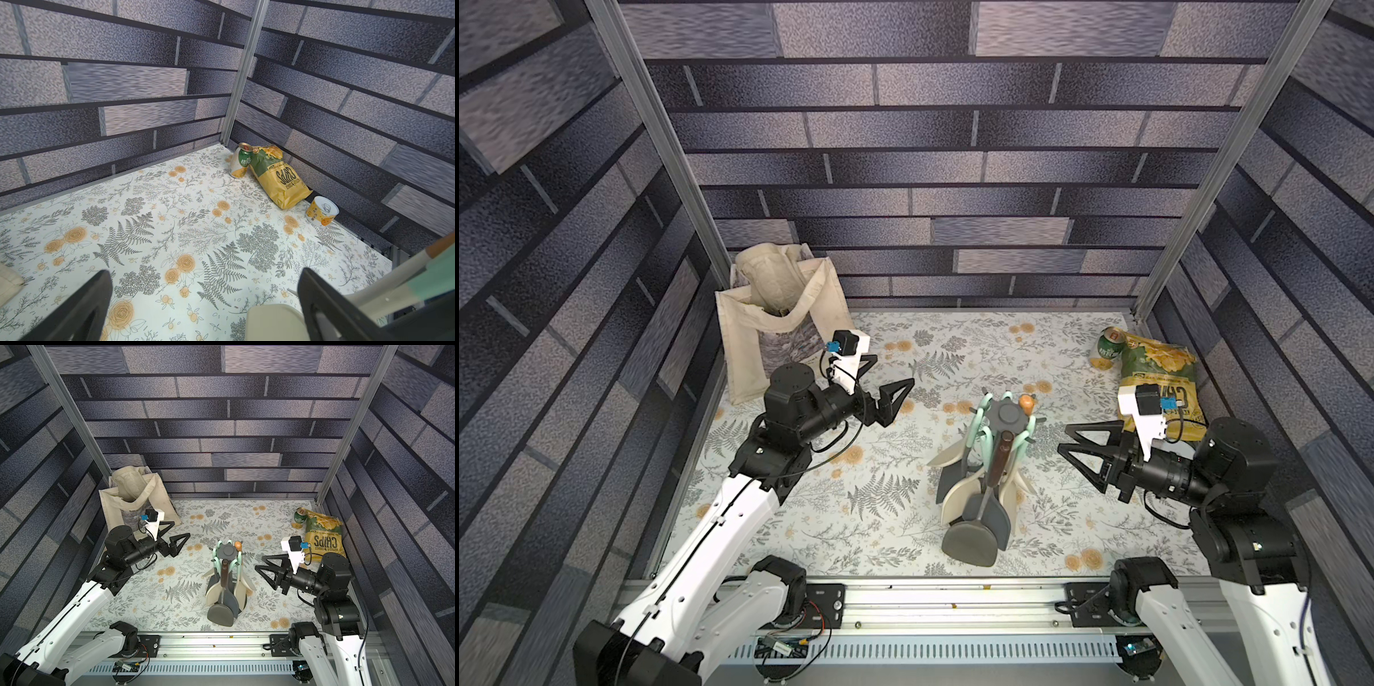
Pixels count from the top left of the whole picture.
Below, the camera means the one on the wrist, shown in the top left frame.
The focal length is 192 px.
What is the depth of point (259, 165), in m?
0.695
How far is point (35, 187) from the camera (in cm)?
48.4
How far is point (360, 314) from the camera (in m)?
0.064
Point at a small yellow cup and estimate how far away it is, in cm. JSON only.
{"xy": [322, 210], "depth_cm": 58.6}
